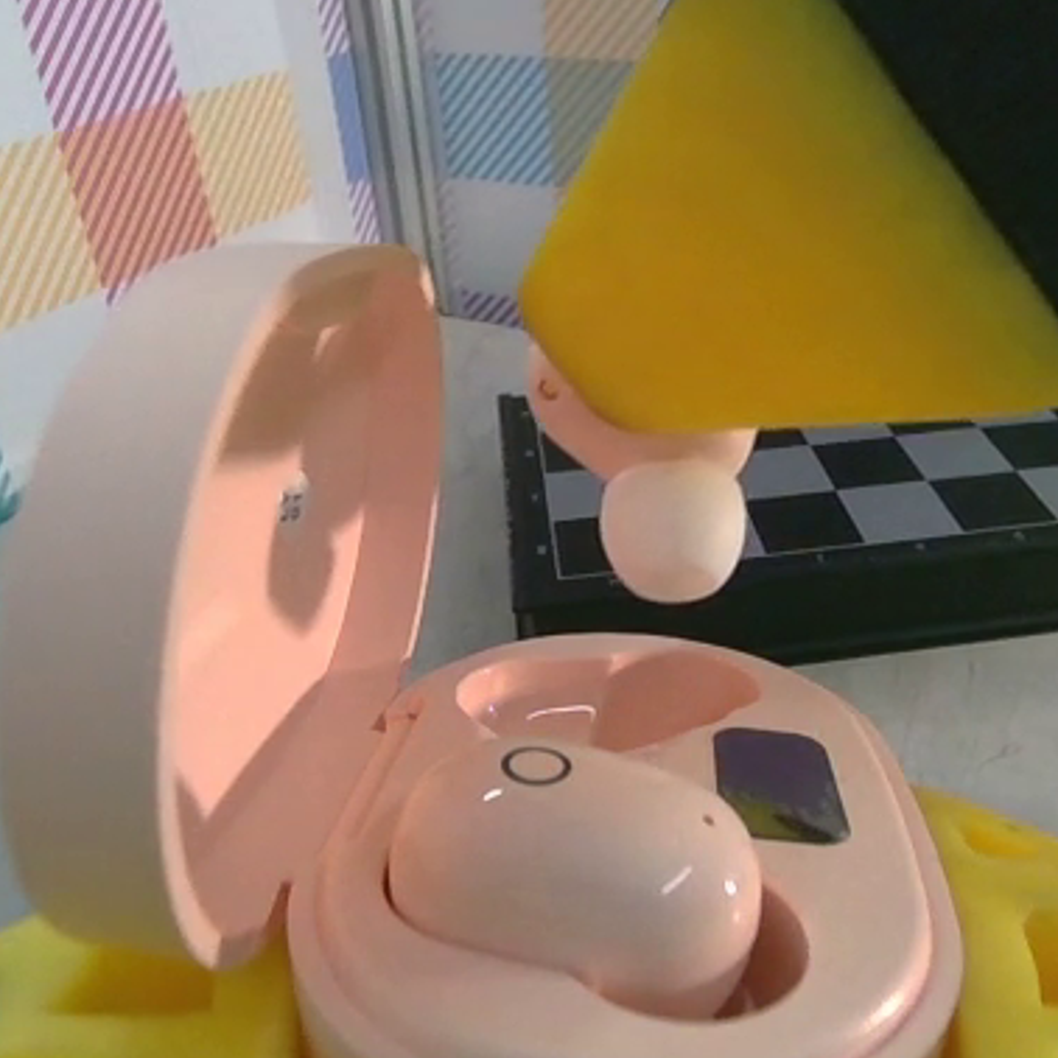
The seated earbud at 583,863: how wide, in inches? 0.5 in
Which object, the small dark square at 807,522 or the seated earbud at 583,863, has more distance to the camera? the small dark square
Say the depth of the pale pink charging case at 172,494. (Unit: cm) 5.6 cm
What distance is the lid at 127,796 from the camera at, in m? 0.056 m
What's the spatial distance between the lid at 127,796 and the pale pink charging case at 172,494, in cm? 1.6 cm
